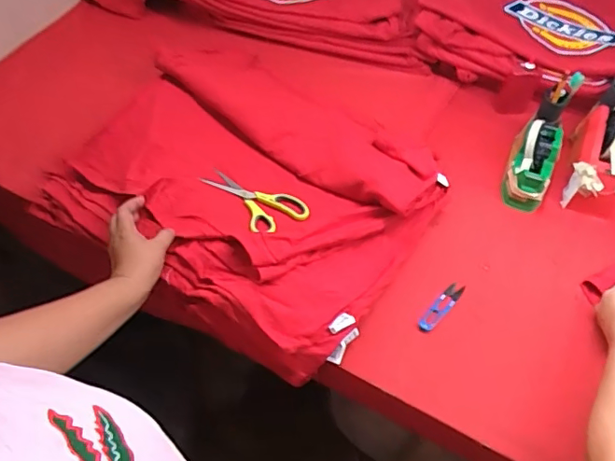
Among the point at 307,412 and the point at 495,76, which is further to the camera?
the point at 307,412

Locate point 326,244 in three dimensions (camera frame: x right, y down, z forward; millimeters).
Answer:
(27, 20, 760)

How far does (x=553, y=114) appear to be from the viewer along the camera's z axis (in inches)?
34.84

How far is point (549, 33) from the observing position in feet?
3.43

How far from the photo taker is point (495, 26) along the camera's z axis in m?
1.02

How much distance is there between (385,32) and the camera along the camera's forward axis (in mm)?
1054

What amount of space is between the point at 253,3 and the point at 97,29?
0.34 metres

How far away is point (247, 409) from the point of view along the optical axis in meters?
1.54

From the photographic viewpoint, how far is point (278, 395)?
1522mm

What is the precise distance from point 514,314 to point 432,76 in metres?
0.54

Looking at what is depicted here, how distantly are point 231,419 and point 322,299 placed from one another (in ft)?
3.18

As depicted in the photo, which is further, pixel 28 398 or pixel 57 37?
pixel 57 37

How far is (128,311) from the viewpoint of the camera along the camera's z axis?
2.184ft

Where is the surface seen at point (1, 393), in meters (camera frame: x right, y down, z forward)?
(-0.169, 0.090, 0.287)

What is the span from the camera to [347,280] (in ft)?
2.44

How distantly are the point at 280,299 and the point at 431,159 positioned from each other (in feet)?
1.25

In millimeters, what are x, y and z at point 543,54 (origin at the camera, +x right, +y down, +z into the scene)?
(465, -346, 1022)

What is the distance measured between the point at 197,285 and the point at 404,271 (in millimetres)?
305

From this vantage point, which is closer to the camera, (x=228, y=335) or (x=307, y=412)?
(x=228, y=335)

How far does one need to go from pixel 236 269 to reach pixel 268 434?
931 millimetres

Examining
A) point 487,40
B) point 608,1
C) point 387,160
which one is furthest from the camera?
point 608,1

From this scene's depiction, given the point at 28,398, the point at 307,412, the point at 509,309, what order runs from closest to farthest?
1. the point at 28,398
2. the point at 509,309
3. the point at 307,412

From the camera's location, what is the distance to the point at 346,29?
1075mm
